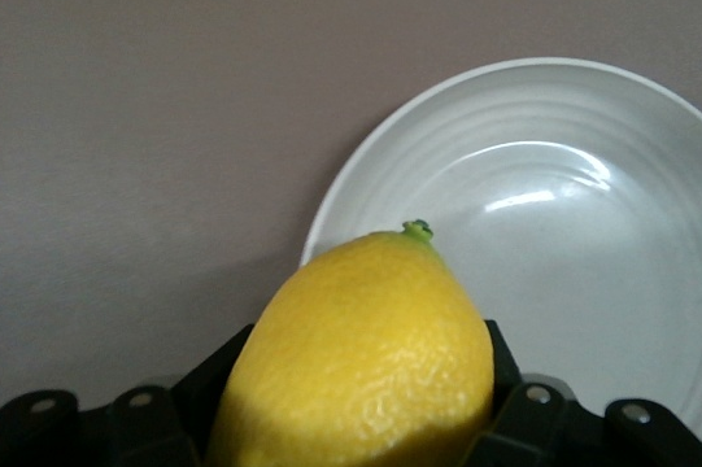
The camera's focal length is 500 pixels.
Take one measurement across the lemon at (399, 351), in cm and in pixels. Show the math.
True size ≈ 6.0 cm
Endpoints: (242, 351), (492, 351)
Apparent size = 492 − 242 = 250 px
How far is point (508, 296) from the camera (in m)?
0.206
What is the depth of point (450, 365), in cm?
10.9
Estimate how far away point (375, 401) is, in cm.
10.0
